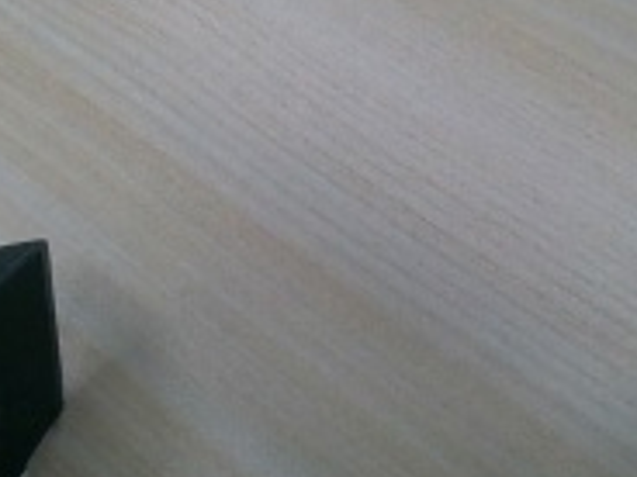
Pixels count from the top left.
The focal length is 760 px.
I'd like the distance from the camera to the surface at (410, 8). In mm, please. That's 125 millimetres.
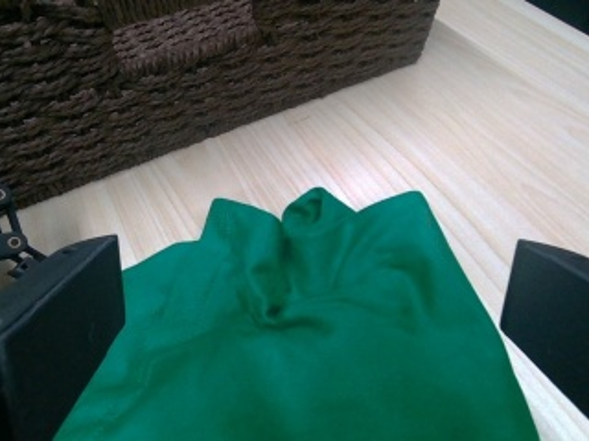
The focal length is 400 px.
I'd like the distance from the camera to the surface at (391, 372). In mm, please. That's 148 millimetres.
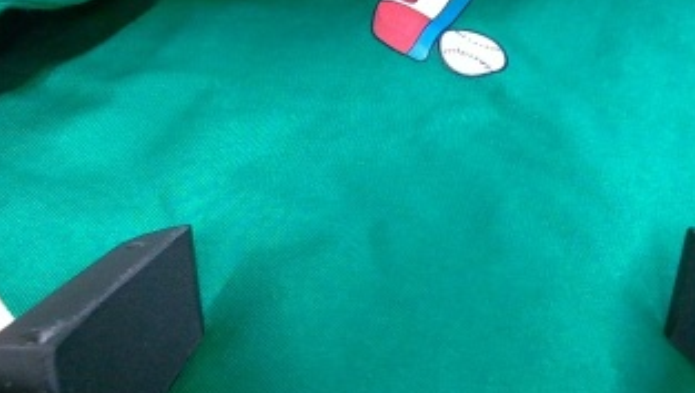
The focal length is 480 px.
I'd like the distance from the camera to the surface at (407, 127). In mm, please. That's 104 millimetres.
